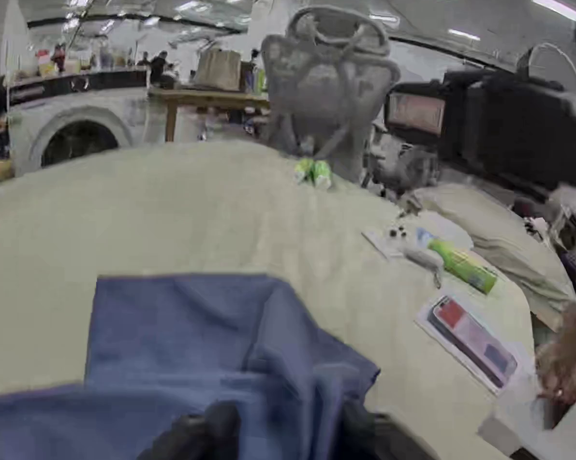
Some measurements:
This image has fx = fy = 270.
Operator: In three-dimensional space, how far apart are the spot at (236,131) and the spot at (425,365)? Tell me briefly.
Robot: The spot at (236,131) and the spot at (425,365) sit about 4543 mm from each other.
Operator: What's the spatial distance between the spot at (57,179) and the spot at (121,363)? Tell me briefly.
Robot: The distance from the spot at (57,179) to the spot at (121,363) is 583 mm.
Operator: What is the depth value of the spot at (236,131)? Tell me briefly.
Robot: The spot at (236,131) sits 4327 mm from the camera.
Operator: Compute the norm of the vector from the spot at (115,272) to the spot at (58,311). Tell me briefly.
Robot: distance from the spot at (115,272) to the spot at (58,311) is roughly 85 mm
